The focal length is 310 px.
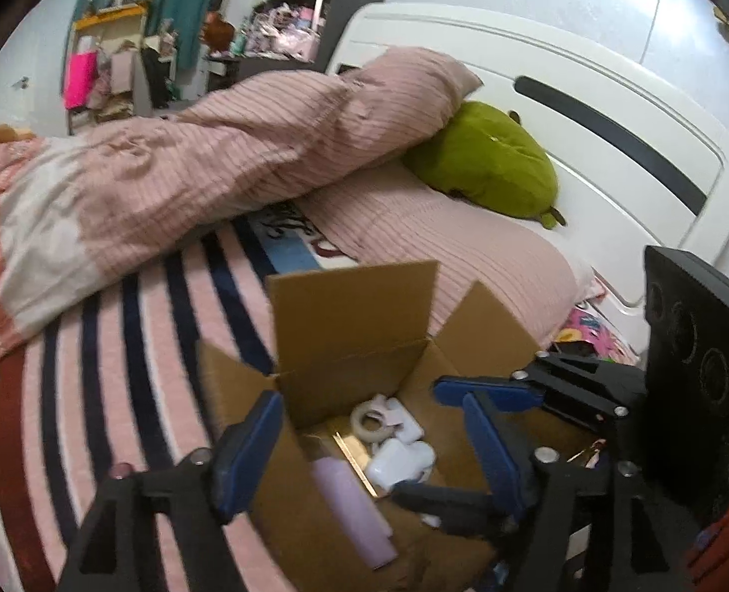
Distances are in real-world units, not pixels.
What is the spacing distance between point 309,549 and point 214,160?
0.417 m

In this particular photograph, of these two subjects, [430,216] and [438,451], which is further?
[430,216]

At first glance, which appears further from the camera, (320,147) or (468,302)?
(320,147)

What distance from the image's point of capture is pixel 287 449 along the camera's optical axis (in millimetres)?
148

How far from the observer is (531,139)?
1.683 feet

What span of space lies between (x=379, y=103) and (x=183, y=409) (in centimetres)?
50.2

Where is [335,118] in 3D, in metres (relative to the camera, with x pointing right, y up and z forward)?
(-0.043, 0.253, 0.382)

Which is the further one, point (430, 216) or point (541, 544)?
point (430, 216)

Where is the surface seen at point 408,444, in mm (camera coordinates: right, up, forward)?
(41, -141, 265)

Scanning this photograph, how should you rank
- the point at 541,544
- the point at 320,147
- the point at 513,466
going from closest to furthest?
the point at 541,544
the point at 513,466
the point at 320,147

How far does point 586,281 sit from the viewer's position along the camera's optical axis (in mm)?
493

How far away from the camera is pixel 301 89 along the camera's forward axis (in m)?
0.343

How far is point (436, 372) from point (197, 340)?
0.264 meters

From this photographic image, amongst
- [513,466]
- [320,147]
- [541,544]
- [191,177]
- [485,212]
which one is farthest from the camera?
[485,212]

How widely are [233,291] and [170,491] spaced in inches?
14.00

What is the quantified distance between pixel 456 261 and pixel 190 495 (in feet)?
1.317

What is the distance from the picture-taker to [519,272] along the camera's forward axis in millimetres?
395

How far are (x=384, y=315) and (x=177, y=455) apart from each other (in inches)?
9.08

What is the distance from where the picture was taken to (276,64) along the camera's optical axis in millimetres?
980

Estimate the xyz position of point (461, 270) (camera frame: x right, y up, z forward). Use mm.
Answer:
(128, 34, 393)

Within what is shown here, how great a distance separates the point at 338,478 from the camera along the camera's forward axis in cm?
19.2

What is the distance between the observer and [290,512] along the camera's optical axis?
0.105 metres

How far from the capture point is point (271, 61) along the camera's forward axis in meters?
0.961
